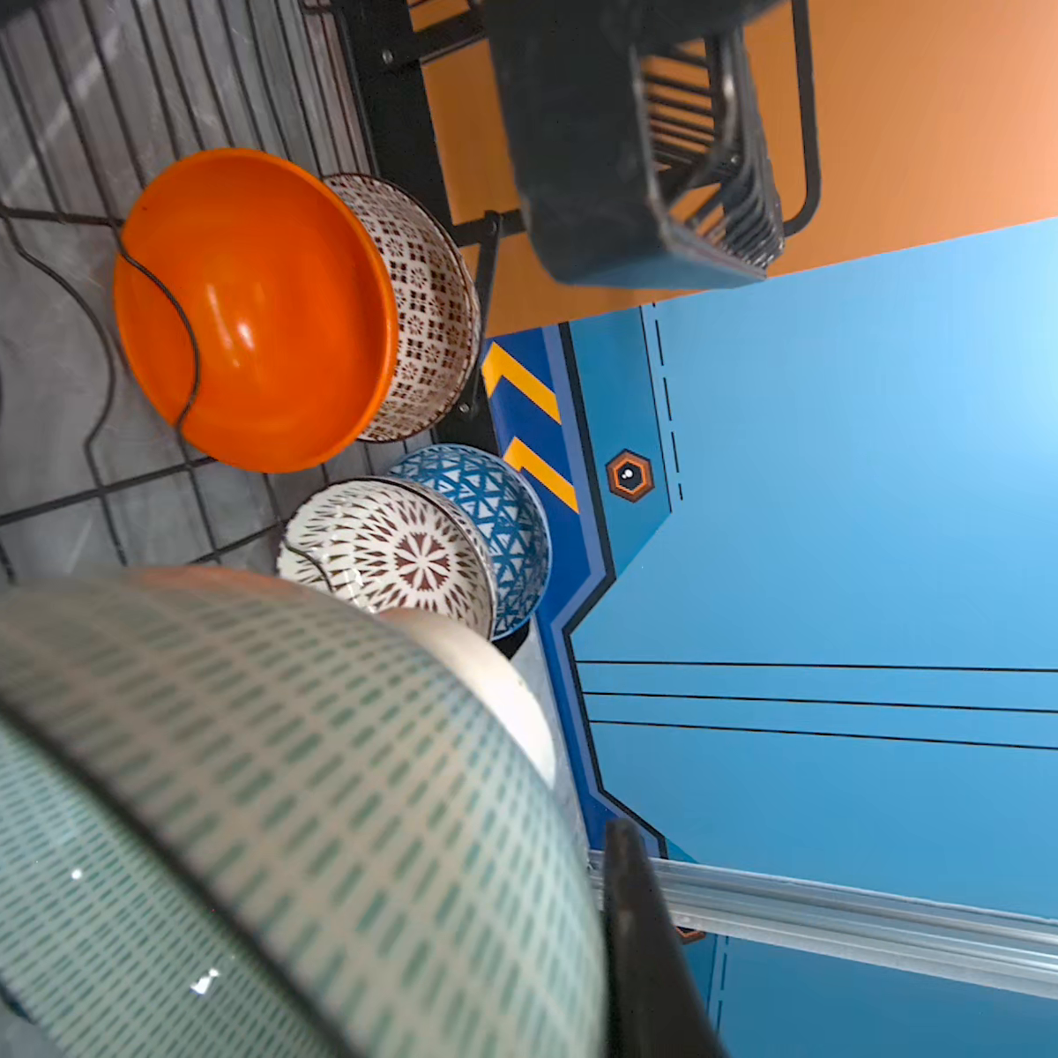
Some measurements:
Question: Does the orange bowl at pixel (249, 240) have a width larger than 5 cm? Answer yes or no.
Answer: yes

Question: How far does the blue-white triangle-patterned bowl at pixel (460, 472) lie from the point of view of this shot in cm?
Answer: ~33.6 cm

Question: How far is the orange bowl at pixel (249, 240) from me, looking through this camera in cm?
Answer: ~24.2 cm

